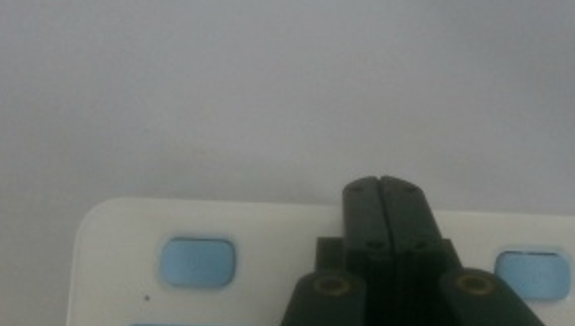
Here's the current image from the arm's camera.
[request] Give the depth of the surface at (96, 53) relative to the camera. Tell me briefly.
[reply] 15.7 cm.
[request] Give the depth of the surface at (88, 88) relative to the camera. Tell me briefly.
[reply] 15.5 cm.
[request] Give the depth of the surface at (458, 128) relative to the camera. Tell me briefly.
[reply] 14.1 cm.
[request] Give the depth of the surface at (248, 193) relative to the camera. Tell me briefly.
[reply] 14.5 cm.
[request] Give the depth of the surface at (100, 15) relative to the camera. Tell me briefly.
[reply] 15.9 cm.
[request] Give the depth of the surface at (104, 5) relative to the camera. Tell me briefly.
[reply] 15.9 cm.
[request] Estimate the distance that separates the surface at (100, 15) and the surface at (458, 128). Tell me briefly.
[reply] Roughly 12.6 cm.
